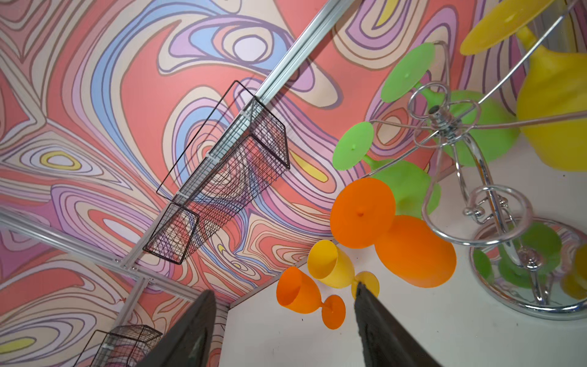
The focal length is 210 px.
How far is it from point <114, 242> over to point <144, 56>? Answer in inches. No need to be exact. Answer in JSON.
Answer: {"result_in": 24}
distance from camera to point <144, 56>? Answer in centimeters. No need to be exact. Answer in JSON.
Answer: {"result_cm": 42}
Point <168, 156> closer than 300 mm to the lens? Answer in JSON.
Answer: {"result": false}
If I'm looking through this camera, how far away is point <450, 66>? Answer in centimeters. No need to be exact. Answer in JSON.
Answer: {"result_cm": 41}
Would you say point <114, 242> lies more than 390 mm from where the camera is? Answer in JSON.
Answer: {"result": true}
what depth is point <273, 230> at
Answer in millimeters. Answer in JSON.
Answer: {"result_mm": 692}
